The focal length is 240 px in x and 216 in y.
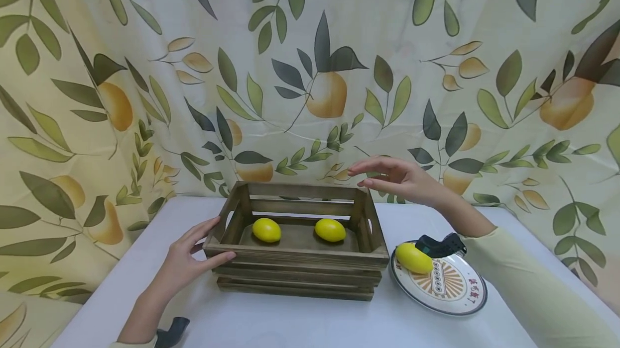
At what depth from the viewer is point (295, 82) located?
501 mm

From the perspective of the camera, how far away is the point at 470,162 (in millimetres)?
626

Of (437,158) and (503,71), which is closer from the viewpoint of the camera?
(503,71)

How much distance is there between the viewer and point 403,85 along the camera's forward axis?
1.691ft

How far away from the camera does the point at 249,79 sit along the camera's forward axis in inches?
19.58

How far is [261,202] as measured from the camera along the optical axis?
1.924ft

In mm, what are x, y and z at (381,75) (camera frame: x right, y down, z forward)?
(148, -227, 503)

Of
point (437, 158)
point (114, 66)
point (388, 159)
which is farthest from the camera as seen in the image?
point (437, 158)

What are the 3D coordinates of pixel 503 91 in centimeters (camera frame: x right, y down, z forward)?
(39.6, -18.9, 51.2)

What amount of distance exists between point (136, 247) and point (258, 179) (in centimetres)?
33.6

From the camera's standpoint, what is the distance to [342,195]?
22.12 inches

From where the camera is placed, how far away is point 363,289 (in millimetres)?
451

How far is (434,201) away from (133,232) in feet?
2.267

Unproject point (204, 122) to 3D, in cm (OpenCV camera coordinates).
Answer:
(-26.4, -14.3, 58.4)

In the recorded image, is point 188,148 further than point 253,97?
Yes

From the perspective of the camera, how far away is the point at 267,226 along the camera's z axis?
56.0cm

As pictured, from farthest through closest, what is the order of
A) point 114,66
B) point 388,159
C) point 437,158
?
point 437,158
point 114,66
point 388,159

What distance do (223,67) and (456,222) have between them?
1.683 feet

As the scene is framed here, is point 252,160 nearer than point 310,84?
No

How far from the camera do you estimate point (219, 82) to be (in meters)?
0.507

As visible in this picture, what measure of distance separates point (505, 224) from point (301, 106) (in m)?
0.639

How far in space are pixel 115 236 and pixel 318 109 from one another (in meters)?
0.556

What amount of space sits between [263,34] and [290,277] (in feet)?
1.649
